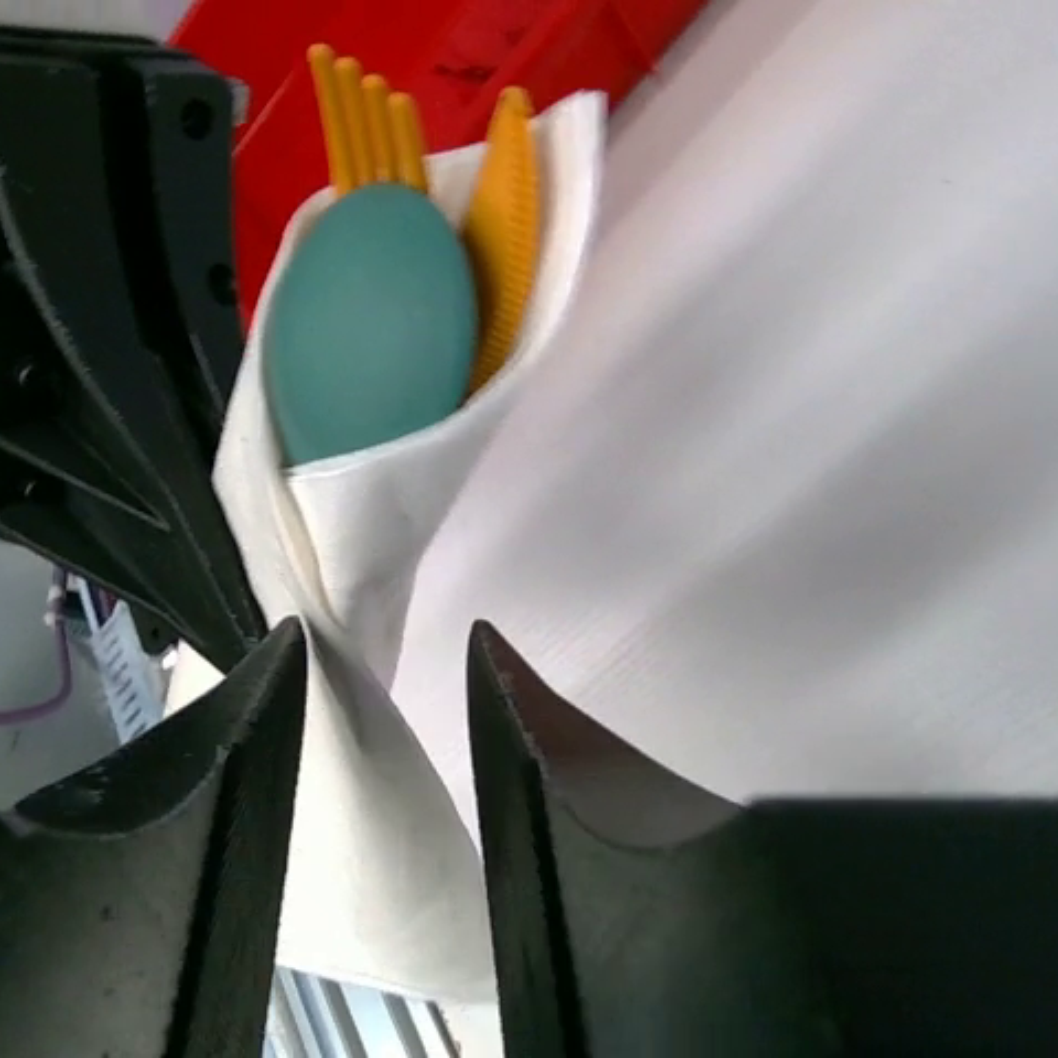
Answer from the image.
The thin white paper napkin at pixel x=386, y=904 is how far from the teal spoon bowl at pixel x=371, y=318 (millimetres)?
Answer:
about 99 millimetres
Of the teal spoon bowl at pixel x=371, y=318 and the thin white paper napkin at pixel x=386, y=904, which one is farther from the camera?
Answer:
the thin white paper napkin
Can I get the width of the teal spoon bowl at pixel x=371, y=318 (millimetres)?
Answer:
about 32 millimetres
